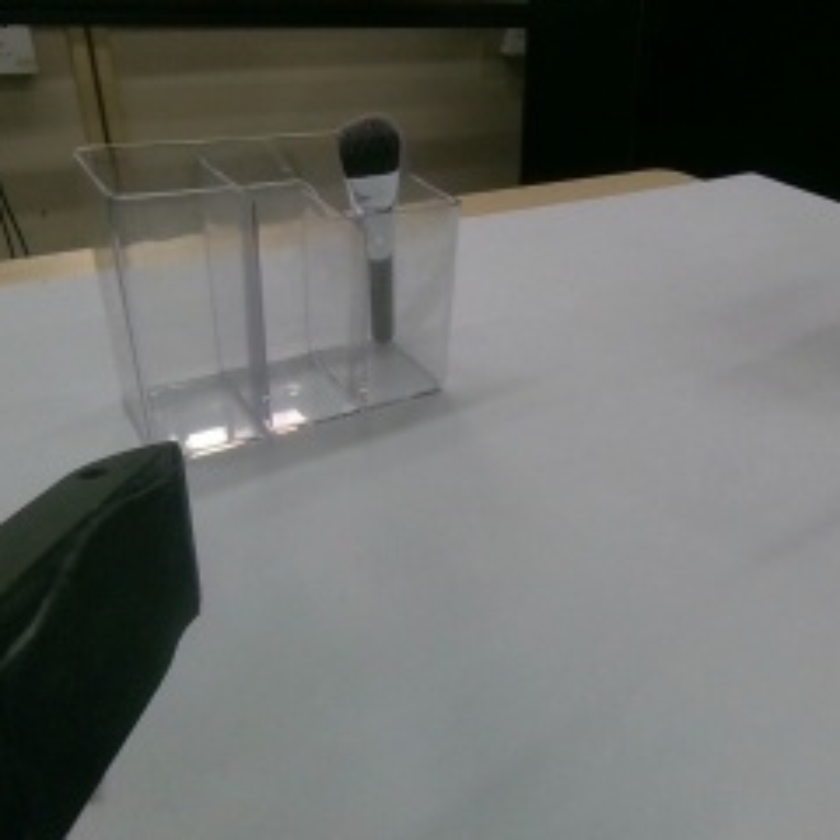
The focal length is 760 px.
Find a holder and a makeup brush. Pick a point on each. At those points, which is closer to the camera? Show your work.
Holder: at (271, 337), depth ≈ 27.6 cm
Makeup brush: at (369, 145), depth ≈ 24.9 cm
Depths: 24.9 < 27.6
Answer: makeup brush
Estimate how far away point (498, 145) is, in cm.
192.7
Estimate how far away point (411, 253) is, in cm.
29.3
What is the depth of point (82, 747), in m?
0.068
